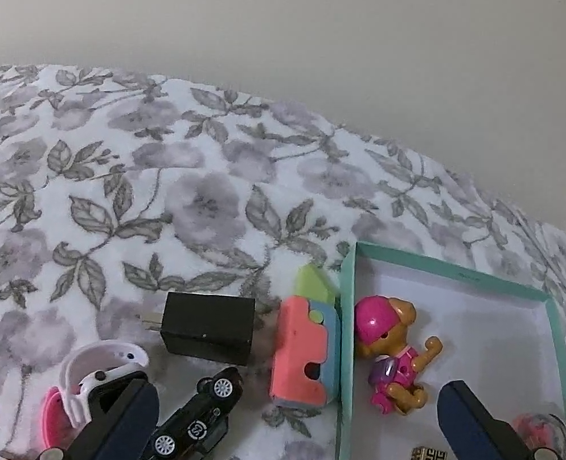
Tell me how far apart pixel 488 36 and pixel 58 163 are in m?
0.465

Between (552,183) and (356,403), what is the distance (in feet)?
1.409

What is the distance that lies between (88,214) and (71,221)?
0.051 feet

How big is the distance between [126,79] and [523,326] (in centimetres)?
53.3

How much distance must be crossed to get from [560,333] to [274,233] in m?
0.291

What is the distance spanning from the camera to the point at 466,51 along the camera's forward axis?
1.060ft

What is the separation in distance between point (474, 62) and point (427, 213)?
0.637 feet

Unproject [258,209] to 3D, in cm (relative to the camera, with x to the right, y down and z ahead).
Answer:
(-2.0, -1.7, 28.3)

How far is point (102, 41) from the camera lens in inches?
15.44

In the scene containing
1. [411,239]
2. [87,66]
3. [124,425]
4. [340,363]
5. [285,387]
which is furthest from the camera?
[87,66]

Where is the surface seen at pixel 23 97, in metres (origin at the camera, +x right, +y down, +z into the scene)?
(-0.336, -0.191, 0.342)

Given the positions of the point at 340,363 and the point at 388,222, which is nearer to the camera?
the point at 340,363

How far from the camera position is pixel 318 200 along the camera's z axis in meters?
0.307

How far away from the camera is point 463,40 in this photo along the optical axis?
31.6 cm

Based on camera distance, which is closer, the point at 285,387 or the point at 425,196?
the point at 285,387

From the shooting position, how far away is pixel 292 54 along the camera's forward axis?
1.238ft

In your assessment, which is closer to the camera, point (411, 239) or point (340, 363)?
point (340, 363)

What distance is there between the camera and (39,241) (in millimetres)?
229

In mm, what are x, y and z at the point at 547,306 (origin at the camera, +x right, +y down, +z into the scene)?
(272, 67, 278)

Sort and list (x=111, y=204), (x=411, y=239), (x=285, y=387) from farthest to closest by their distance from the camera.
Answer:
(x=411, y=239) > (x=111, y=204) > (x=285, y=387)

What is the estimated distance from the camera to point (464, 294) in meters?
0.282

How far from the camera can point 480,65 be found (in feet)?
1.077

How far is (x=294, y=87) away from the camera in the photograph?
15.94 inches
